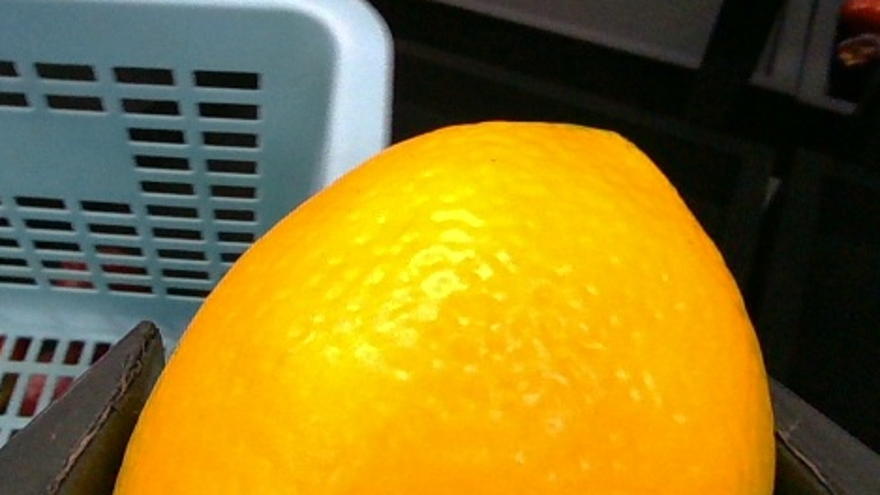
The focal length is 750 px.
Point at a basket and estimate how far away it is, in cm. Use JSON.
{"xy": [19, 156], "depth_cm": 30.7}
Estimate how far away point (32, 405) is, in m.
0.352
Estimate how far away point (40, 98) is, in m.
0.285
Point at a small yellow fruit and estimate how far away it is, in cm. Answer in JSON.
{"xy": [470, 398], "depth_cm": 6.1}
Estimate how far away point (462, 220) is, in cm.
6.8
